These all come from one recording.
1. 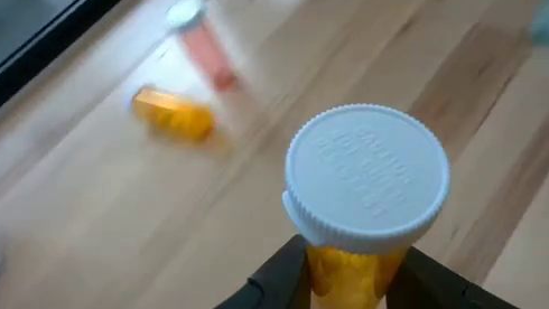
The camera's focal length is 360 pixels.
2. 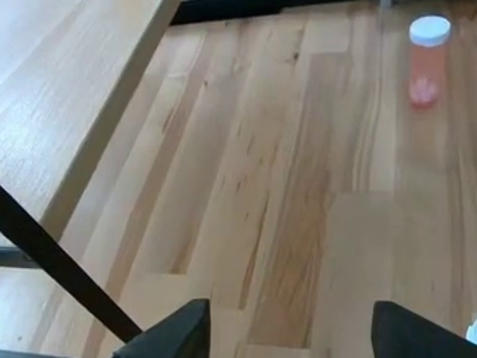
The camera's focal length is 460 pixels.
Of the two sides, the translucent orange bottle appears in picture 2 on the right.
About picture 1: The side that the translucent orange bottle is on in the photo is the left.
